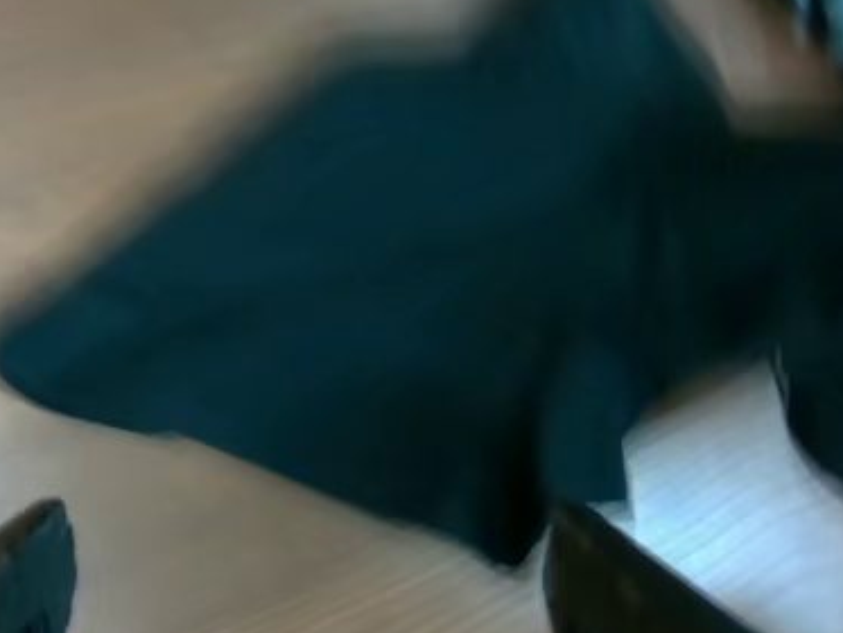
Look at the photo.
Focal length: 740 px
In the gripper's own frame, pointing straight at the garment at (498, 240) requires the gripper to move down.
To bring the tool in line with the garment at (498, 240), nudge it right.
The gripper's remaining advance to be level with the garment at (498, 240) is 0.322 m.
